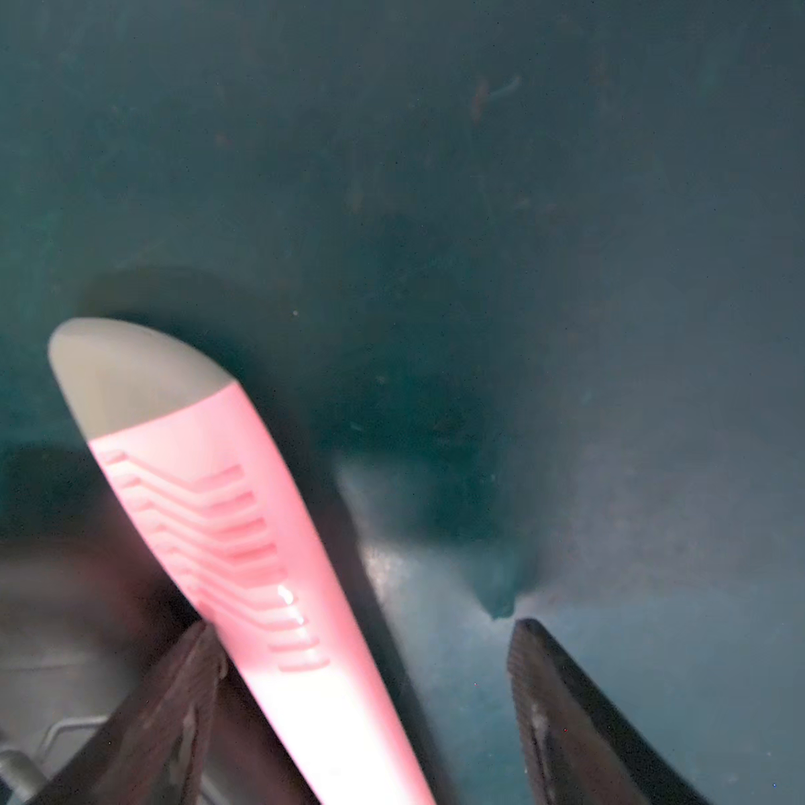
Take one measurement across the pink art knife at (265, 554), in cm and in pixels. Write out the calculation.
Physical size ≈ 3.0 cm
Edge pixels: (187, 598), (315, 527)
Apparent size = √((315 - 187)² + (598 - 527)²) = 146 px
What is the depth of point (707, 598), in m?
0.10
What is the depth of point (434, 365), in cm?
9.1
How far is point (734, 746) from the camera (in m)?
0.11
